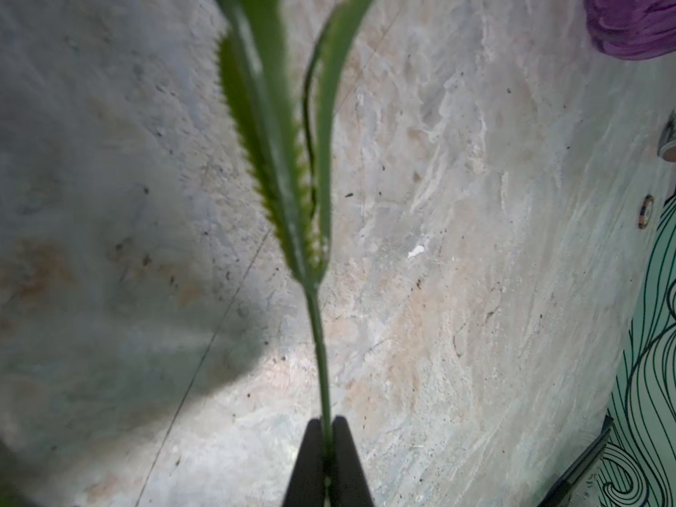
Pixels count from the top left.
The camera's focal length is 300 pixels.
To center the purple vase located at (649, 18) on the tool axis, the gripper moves 19.4 cm right and 12.5 cm up.
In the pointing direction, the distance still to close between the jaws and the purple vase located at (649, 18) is 16.1 cm.
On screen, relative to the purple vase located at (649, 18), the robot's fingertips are lower.
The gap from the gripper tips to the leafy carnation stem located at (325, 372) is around 2.7 cm.
